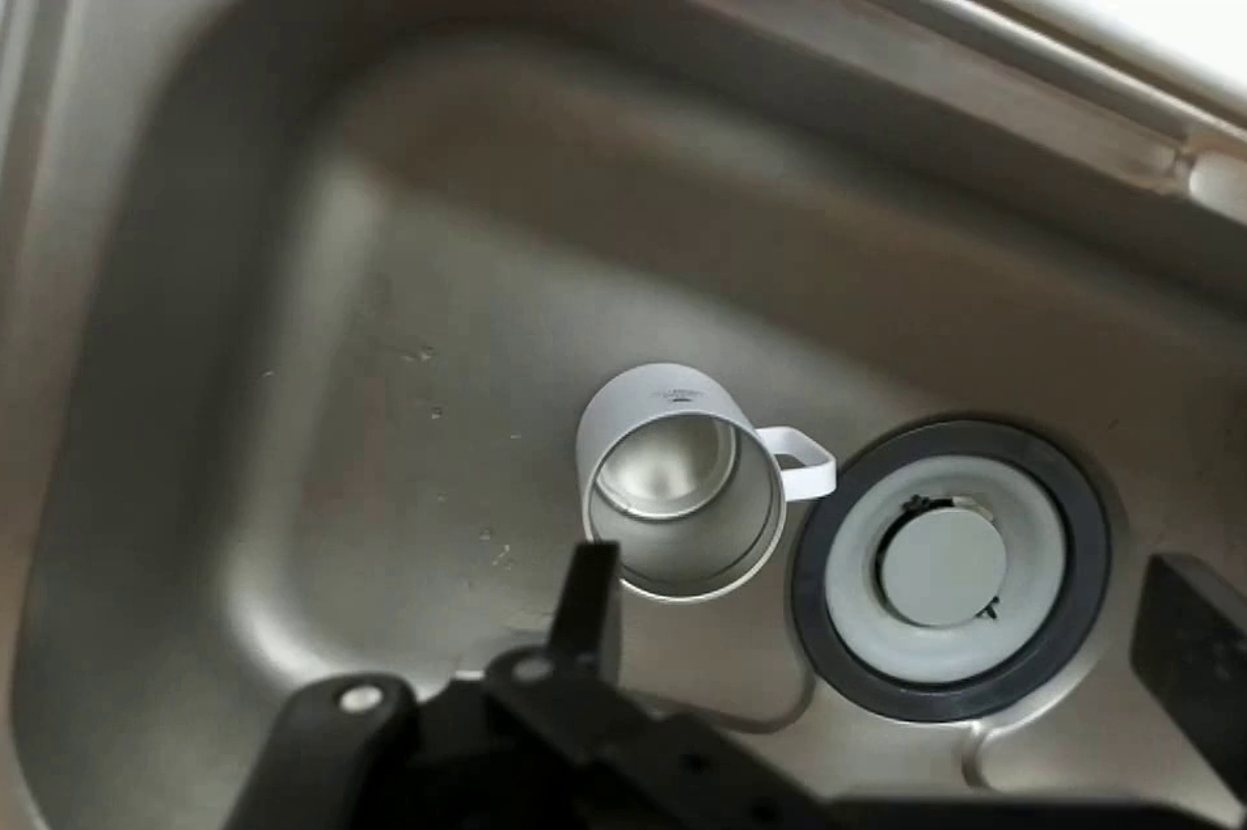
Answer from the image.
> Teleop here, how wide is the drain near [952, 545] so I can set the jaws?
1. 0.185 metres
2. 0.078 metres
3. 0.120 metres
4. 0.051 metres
1. 0.185 metres
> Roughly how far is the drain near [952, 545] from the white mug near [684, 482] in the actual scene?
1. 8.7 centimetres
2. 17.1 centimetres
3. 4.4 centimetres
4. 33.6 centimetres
2. 17.1 centimetres
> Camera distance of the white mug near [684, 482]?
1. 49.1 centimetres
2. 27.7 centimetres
1. 49.1 centimetres
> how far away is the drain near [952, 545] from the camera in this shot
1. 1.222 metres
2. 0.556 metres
2. 0.556 metres
